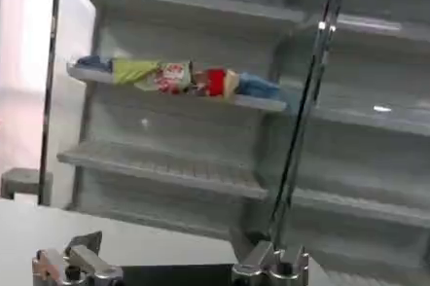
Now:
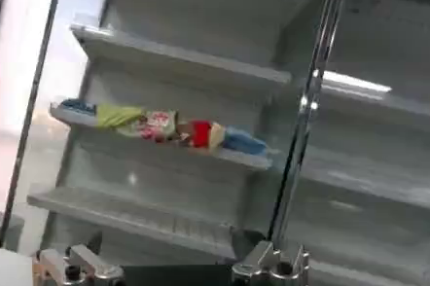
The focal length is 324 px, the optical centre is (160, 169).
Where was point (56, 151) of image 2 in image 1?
[75, 107]
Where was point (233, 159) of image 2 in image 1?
[248, 104]
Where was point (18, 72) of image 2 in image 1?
[26, 29]
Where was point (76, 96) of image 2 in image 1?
[89, 53]
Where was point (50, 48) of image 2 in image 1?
[60, 7]
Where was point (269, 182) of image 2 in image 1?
[284, 122]
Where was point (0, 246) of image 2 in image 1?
[40, 201]
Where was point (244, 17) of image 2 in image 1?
out of view
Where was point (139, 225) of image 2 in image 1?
[163, 173]
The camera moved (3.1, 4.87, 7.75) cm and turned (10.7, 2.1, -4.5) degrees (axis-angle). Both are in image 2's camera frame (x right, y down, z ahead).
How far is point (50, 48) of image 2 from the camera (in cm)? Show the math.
In image 1: (60, 7)
Lens distortion: small
With the camera's turn undone = (60, 7) rotated by (-10.7, -2.1, 4.5) degrees = (65, 68)
Disparity in y = 68 − 48 = 20 px
Pixels from centre = 68 − 169 = -101 px
Depth = (focal length × move down − pixels from centre × move ahead) ÷ disparity = (324 × 4.87 − (-101) × 7.75) ÷ 20 = (1577.88 − (-782.75)) ÷ 20 = 2360.63 ÷ 20 = 118.0 cm
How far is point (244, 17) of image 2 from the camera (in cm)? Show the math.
In image 1: out of view, so can't triangulate
Depth by eye ≈ 151.6 cm
